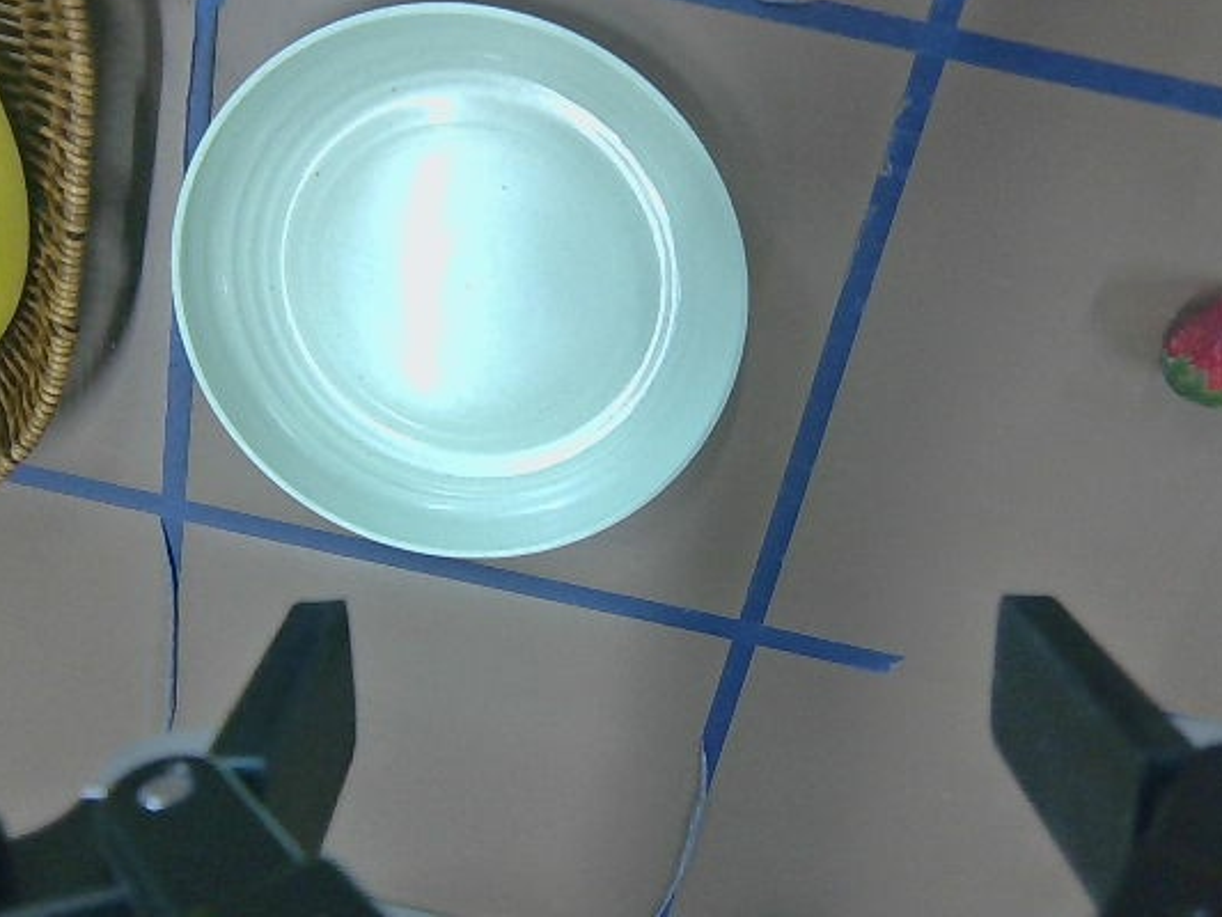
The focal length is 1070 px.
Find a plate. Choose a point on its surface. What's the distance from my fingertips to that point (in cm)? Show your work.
Where the fingertips would meet: at (670, 623), depth: about 15.9 cm
Plate: at (461, 276), depth: about 38.4 cm
Ahead = object depth - fingertip depth = 38.4 - 15.9 = 22.5 cm
Right of the fingertips: about -5.8 cm
Down from the fingertips: about -7.0 cm
Straight-line distance = sqrt(ahead^2 + right^2 + down^2) = sqrt(22.5^2 + (-5.8)^2 + (-7.0)^2) = 24.3 cm
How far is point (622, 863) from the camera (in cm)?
48.8
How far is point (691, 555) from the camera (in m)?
0.426
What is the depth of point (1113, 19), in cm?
34.2
